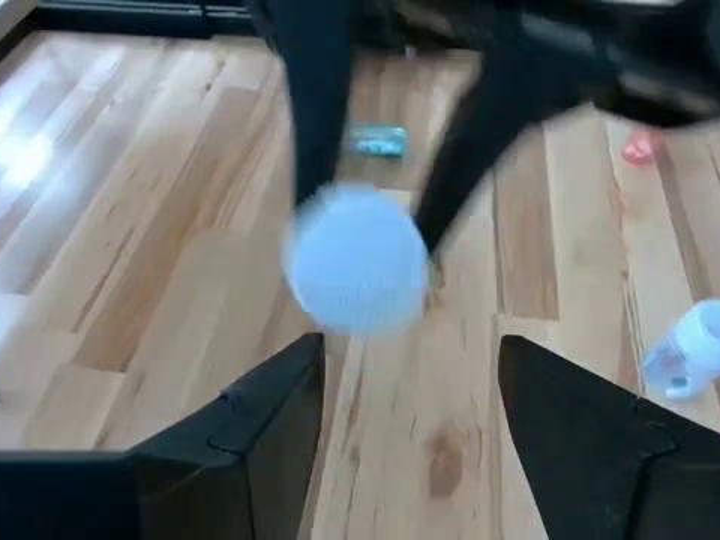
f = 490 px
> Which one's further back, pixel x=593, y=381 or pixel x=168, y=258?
pixel x=168, y=258
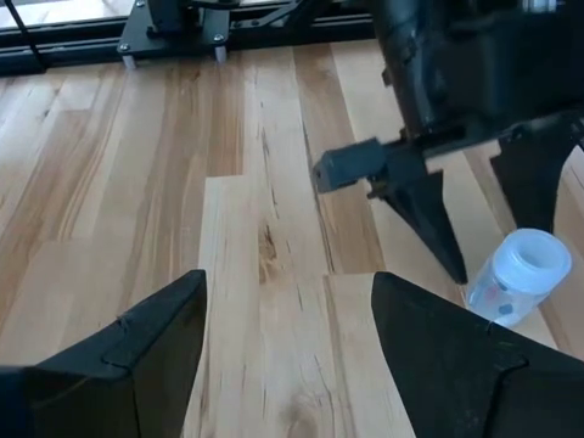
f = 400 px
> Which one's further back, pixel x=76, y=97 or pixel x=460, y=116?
pixel x=76, y=97
